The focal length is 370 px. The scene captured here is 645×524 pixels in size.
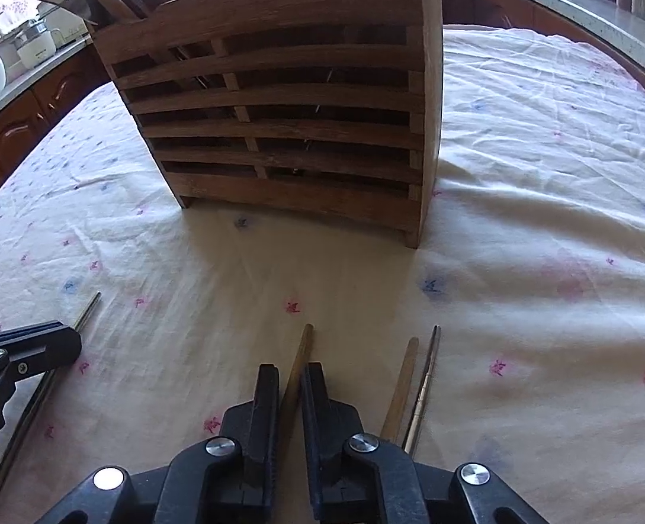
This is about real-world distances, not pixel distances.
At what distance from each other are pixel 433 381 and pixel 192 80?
5.89 inches

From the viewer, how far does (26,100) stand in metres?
0.81

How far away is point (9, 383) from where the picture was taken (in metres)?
0.10

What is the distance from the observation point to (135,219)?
20.0 cm

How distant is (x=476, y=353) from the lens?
122 millimetres

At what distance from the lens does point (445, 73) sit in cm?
27.5

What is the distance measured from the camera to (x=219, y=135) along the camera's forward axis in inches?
5.89

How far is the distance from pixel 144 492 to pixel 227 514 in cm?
1.9

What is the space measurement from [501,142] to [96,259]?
25.5 centimetres

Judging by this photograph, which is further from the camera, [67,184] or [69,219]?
[67,184]

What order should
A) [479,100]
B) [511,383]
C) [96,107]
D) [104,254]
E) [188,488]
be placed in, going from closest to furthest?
1. [188,488]
2. [511,383]
3. [104,254]
4. [479,100]
5. [96,107]

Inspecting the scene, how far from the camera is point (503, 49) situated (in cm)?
31.3

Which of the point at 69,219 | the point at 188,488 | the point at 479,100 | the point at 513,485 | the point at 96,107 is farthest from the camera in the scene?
the point at 96,107

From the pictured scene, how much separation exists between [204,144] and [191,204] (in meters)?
0.05

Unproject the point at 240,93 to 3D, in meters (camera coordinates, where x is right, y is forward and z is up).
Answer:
(-0.030, 0.128, 0.066)

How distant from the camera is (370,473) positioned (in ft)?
0.23

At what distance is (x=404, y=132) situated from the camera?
12.0 cm

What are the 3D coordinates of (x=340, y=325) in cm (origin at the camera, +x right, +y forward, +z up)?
(0.7, 13.8, -2.4)

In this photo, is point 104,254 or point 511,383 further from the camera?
point 104,254

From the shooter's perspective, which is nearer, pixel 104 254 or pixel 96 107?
pixel 104 254

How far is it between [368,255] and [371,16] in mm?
98

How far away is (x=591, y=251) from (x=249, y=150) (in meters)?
0.17

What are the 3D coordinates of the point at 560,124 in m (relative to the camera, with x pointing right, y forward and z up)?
(0.176, 0.213, 0.102)
